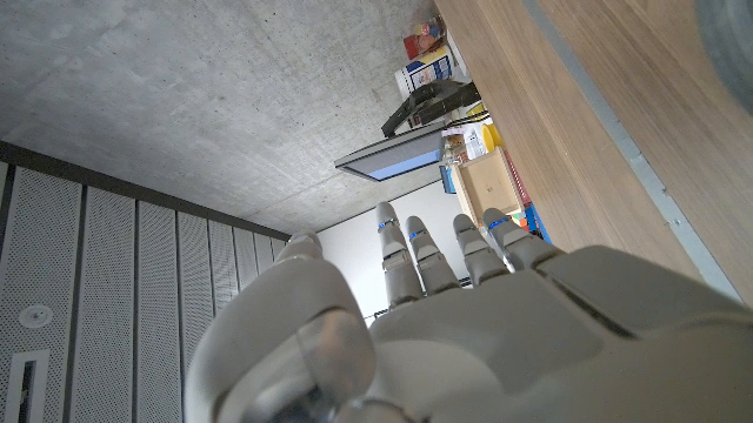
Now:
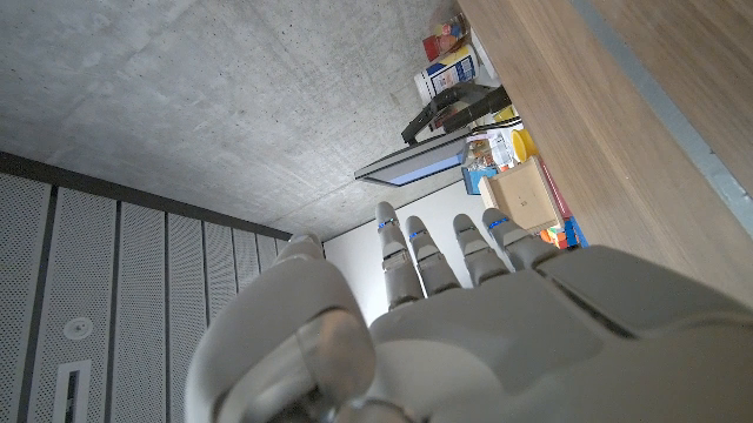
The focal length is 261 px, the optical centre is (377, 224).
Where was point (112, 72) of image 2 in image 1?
[82, 46]
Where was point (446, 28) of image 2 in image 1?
[425, 28]
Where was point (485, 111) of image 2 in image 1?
[457, 103]
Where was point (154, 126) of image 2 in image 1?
[127, 107]
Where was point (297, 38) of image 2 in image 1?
[280, 26]
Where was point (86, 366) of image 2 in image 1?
[44, 356]
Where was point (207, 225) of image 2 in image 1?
[181, 215]
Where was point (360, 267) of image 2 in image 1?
[343, 263]
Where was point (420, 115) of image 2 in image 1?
[399, 110]
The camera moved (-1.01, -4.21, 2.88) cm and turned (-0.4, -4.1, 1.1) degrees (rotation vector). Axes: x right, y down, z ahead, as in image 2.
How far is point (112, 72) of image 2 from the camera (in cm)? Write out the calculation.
Match in image 1: (82, 46)
Lens distortion: small, but non-square pixels can throw off triangulation
Estimated depth ~ 82.2 cm
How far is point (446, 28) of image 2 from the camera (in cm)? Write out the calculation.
Match in image 1: (425, 28)
Lens distortion: small, but non-square pixels can throw off triangulation
Estimated depth ~ 87.4 cm
